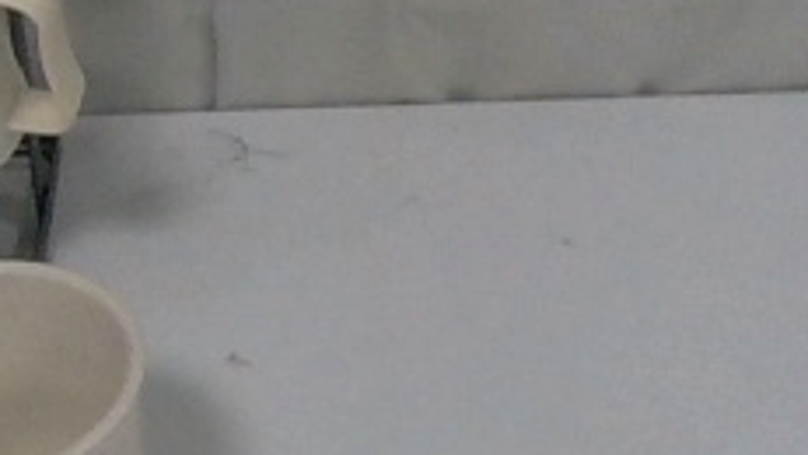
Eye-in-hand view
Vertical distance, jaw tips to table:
0.264 m.
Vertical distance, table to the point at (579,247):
0.000 m.
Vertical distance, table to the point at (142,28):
0.053 m.
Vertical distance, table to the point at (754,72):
0.015 m.
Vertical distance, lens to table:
0.334 m.
